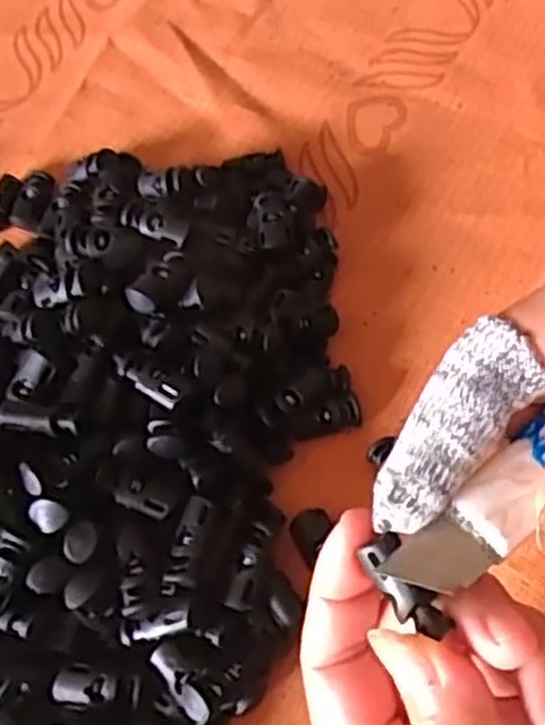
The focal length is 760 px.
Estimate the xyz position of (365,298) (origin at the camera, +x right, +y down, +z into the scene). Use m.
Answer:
(0.041, -0.028, 0.315)

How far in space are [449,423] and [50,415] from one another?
0.15m

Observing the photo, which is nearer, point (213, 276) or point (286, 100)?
point (213, 276)

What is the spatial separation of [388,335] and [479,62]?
15.9cm

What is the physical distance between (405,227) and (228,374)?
0.11m

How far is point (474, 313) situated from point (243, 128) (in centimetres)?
14.5

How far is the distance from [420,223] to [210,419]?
0.13m

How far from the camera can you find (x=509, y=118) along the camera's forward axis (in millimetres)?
341

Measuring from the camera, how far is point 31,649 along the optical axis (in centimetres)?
26.3

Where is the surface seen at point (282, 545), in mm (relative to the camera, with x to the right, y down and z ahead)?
(6, 63, 276)

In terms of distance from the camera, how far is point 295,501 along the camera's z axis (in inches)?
11.17

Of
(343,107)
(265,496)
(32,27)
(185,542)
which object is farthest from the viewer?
(32,27)

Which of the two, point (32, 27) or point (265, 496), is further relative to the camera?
point (32, 27)

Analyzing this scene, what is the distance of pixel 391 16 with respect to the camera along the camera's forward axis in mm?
385

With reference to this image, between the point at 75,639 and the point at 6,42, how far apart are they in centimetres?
31.2

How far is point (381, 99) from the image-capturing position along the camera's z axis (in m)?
0.36

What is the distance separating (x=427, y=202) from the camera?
0.33 m

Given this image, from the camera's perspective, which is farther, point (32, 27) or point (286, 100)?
point (32, 27)

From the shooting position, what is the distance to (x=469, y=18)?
37.2 cm

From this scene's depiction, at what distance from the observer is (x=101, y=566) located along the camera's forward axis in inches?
10.14

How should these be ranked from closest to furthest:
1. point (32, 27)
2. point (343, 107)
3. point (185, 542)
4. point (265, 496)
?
1. point (185, 542)
2. point (265, 496)
3. point (343, 107)
4. point (32, 27)

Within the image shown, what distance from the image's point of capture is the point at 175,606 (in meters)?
0.26

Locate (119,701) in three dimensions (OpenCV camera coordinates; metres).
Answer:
(-0.043, 0.103, 0.256)
